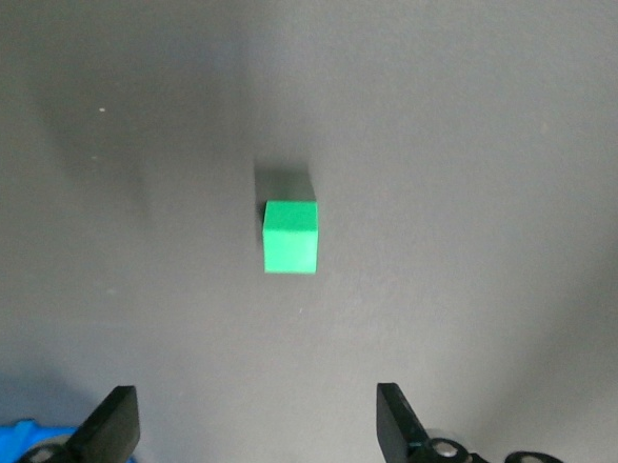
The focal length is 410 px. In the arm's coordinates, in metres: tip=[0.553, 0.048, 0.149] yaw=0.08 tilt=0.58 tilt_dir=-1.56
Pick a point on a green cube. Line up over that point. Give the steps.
Green cube: at (292, 221)
Spot straight below the gripper: (273, 237)
Offset right in the image ~ 0.011 m
Offset up in the image ~ 0.005 m
Image right, in the arm's axes = (cos(yaw), sin(yaw)) = (cos(0.08), sin(0.08)) = (0.997, 0.080)
Image up, in the arm's axes = (-sin(yaw), cos(yaw)) = (-0.080, 0.997)
Move = offset right * image right + offset up * image up = 0.011 * (0.997, 0.080) + 0.005 * (-0.080, 0.997) = (0.011, 0.006) m
Target = tip + move = (0.553, 0.048) + (0.011, 0.006) = (0.564, 0.054) m
Length of the move = sqrt(0.011**2 + 0.006**2) = 0.013 m
Lined up already (within 0.02 m)? 0.013 < 0.02, so yes
